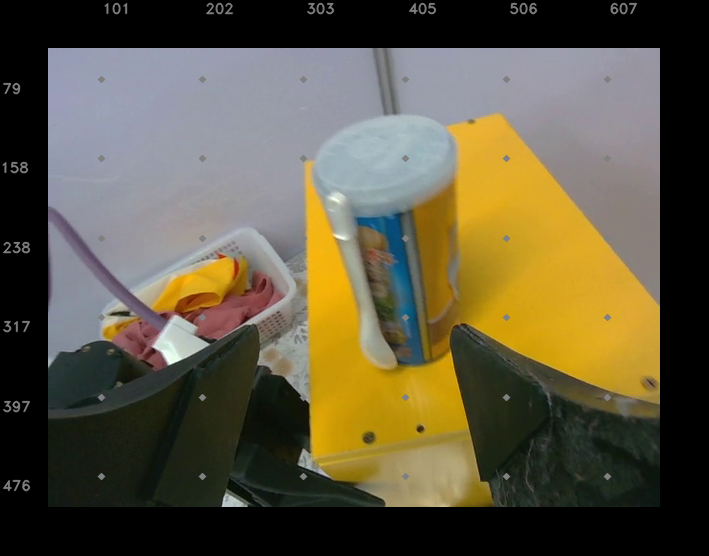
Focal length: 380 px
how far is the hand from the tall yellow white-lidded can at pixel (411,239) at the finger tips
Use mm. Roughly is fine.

Distance is 51 millimetres.

